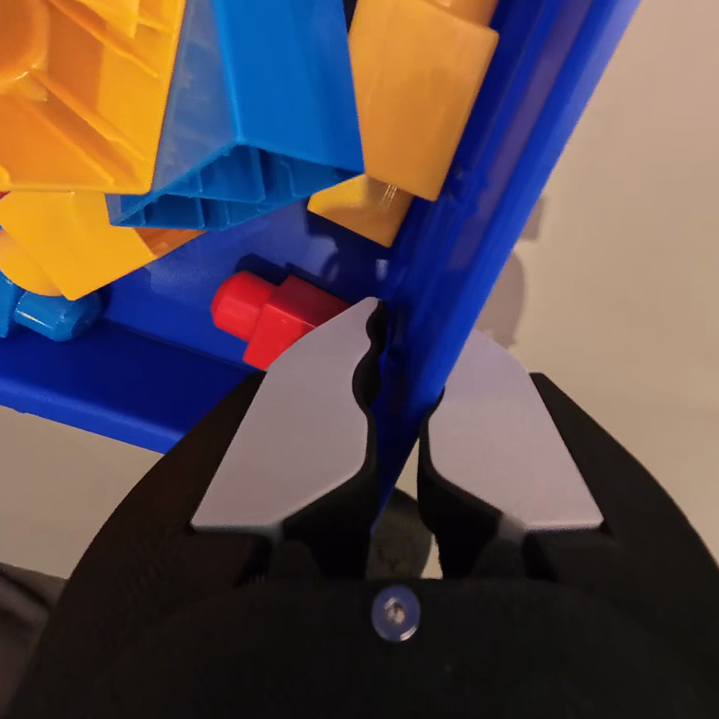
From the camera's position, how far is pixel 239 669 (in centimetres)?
5.0

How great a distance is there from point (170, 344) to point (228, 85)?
16.0 cm

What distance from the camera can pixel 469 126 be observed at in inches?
3.89

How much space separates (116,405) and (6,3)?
0.137 meters

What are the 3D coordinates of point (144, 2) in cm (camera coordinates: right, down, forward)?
(-4.0, -6.7, 7.6)

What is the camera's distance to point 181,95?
0.070 m

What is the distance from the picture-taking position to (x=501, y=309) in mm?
180

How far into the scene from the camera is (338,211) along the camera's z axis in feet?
0.422

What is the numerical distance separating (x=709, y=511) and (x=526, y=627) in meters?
0.258

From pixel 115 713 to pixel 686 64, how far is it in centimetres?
20.5

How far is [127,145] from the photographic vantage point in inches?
3.36

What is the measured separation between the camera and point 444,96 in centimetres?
9.4

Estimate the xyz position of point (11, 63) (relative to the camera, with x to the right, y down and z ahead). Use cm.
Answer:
(-5.7, -5.0, 7.1)

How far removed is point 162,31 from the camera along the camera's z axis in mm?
76

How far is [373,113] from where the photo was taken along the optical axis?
9.8cm

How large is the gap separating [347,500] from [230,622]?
24mm

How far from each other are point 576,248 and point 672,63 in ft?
0.223

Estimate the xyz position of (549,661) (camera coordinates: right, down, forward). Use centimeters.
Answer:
(2.2, 3.4, 4.7)
